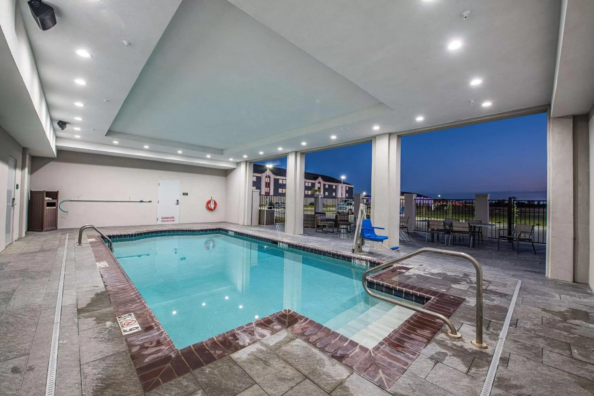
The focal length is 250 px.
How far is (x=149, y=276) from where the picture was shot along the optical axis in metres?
4.71

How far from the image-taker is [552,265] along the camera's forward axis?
13.4 feet

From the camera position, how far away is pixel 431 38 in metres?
2.70

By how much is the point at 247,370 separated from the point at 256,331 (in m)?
0.54

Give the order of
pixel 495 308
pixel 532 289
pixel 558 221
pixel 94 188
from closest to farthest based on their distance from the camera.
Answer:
pixel 495 308
pixel 532 289
pixel 558 221
pixel 94 188

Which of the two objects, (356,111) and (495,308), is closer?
(495,308)

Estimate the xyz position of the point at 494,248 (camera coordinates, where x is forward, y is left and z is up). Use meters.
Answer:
(6.68, -5.26, -1.34)

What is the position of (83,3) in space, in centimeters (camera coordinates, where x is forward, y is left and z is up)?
(222, 189, 173)

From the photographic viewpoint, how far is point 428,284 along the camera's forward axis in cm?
364

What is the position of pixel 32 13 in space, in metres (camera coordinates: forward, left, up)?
(2.24, 2.36, 1.65)

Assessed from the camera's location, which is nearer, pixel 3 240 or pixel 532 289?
pixel 532 289

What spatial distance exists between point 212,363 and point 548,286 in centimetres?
468

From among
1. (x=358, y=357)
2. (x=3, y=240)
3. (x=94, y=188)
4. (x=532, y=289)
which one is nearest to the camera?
(x=358, y=357)

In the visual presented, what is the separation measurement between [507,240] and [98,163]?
46.0 ft

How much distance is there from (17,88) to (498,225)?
14.1 m

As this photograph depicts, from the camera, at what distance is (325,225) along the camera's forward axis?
9.95 m

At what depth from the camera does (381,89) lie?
395cm

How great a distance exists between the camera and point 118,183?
9.98 meters

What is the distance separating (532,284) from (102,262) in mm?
6940

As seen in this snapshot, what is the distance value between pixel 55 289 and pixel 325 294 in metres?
3.57

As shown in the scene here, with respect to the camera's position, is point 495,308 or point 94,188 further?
point 94,188

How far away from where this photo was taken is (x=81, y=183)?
9203 mm

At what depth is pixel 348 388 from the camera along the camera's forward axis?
5.04ft
